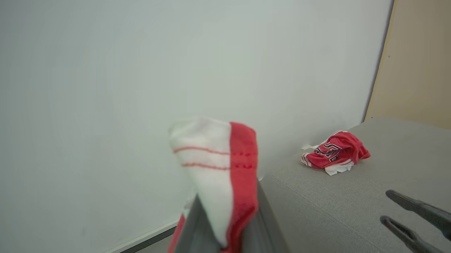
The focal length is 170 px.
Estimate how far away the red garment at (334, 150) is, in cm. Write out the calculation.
Actual size ≈ 10.0 cm
Edges: (332, 134), (336, 164)
Size in pixels = √((336 - 332)² + (164 - 134)²) = 30 px
Distance = focal length · actual size / size in pixels = 170 · 10.0 / 30 = 56.7 cm
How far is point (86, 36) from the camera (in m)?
0.437
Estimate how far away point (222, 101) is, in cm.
71.4
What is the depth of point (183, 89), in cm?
61.5
